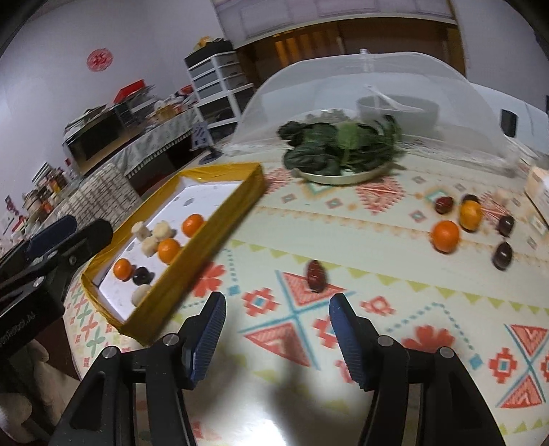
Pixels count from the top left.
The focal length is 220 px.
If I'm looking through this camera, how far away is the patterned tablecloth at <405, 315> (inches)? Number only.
5.9

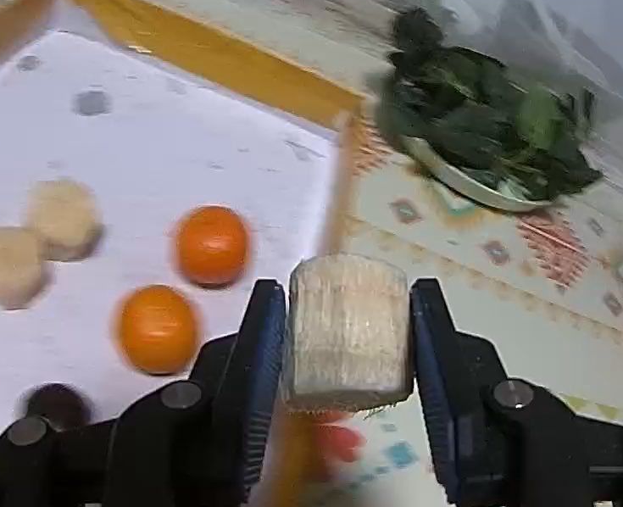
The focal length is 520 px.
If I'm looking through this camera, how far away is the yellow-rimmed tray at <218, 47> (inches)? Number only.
12.2

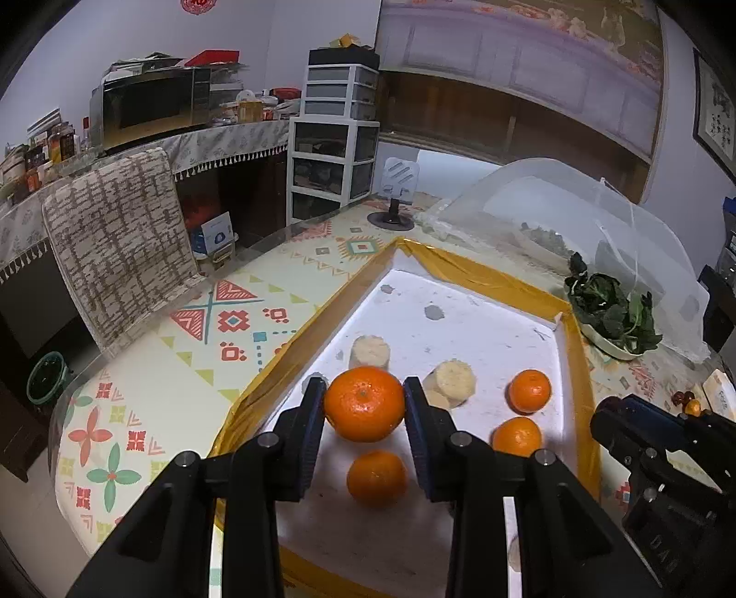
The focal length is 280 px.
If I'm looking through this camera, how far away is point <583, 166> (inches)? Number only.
38.8

